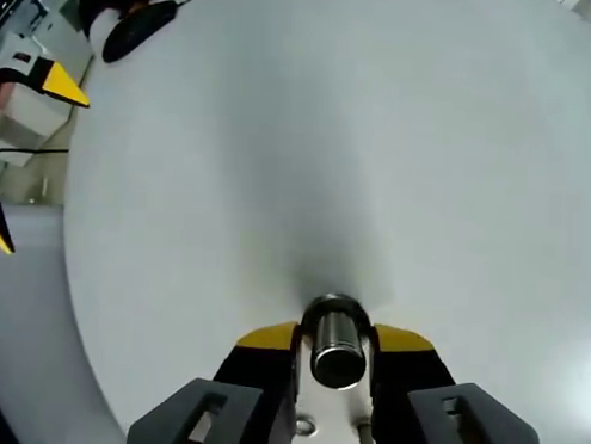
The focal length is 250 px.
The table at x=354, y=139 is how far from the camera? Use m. 0.153 metres
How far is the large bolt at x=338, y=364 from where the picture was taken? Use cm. 7.6 centimetres
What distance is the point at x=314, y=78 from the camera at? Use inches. 6.4 inches
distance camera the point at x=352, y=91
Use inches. 6.2 inches
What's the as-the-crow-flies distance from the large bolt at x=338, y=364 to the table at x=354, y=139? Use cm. 13.0 centimetres
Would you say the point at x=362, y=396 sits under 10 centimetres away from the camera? no
